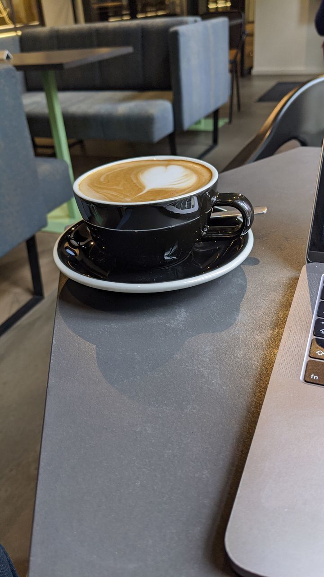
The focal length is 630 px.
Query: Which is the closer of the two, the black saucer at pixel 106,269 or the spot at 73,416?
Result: the spot at 73,416
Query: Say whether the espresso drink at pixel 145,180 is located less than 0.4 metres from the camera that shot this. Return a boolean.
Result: false
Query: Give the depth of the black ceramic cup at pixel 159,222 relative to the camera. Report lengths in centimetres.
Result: approx. 43.3 centimetres
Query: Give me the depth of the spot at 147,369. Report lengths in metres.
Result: approx. 0.403 metres
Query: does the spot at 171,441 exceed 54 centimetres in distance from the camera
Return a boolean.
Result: false
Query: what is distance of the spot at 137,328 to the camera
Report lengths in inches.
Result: approx. 17.1 inches
